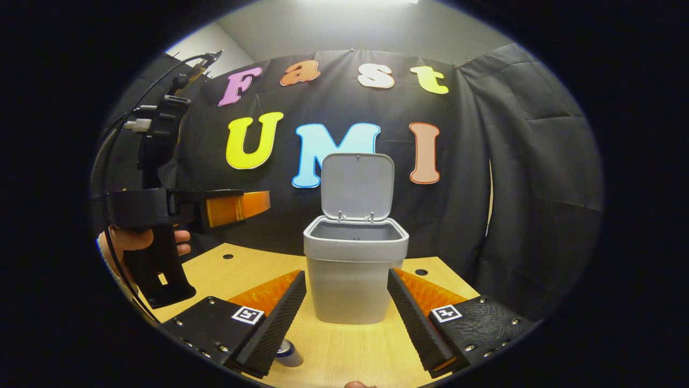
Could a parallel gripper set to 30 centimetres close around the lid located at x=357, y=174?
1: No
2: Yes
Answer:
2
